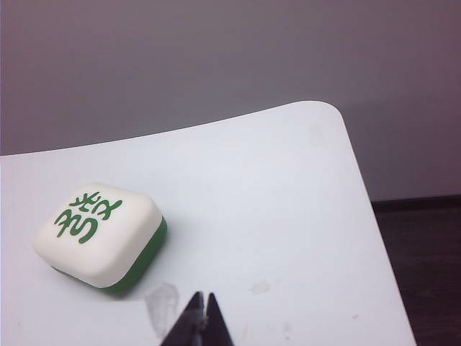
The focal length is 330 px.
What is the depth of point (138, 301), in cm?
29.4
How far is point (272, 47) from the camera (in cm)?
71.3
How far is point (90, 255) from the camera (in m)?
0.27
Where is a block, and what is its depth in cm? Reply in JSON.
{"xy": [103, 237], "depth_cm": 27.7}
